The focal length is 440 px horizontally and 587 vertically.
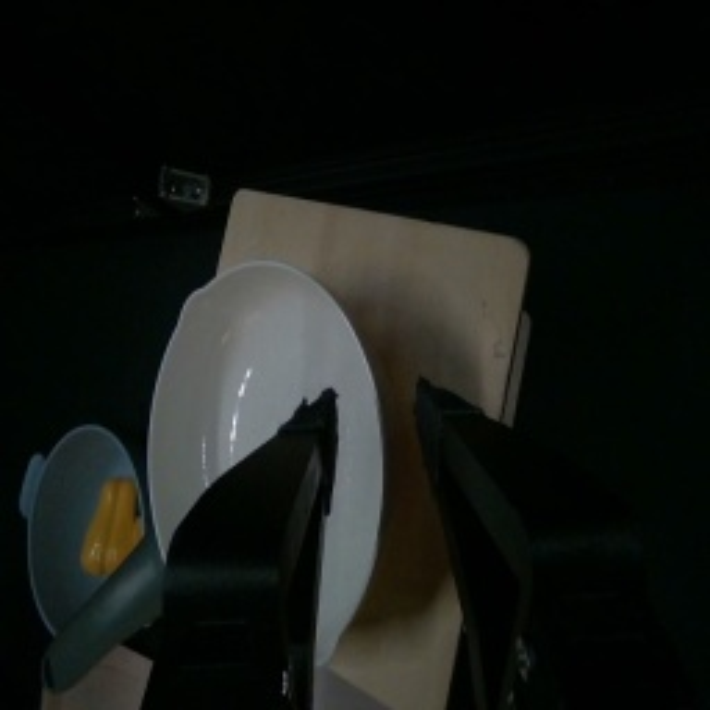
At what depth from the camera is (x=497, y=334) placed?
16.7cm

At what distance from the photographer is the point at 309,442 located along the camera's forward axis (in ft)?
0.342

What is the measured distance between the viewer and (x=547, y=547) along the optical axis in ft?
0.237

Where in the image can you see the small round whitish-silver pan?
(262,378)

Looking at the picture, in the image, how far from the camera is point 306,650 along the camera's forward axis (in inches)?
3.98

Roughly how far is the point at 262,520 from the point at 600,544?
58mm

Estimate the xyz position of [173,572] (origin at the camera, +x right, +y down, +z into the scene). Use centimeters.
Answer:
(-3.0, 2.7, 7.1)

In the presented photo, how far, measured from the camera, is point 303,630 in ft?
0.335

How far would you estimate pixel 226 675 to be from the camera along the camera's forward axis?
67 mm

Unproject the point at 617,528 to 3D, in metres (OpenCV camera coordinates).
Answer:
(0.044, 0.022, 0.073)

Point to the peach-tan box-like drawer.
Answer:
(445,281)

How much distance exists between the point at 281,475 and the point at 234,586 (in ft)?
0.076

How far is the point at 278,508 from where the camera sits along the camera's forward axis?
8.1 centimetres

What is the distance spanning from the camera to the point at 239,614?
7.1 centimetres

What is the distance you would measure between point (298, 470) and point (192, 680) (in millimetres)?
35
